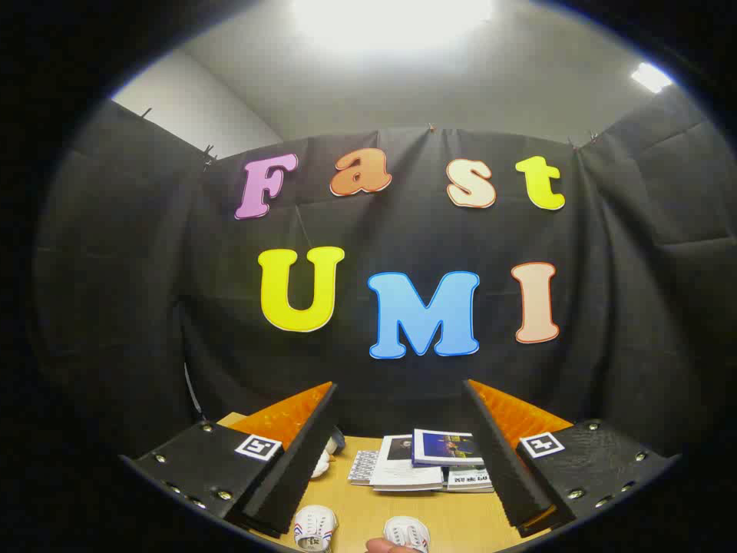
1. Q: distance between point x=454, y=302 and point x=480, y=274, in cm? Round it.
14
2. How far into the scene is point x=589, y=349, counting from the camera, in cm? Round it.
63
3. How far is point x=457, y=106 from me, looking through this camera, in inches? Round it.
65
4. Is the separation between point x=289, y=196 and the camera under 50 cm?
no
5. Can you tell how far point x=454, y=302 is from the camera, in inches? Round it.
30
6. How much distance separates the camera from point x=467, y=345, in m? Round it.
0.72
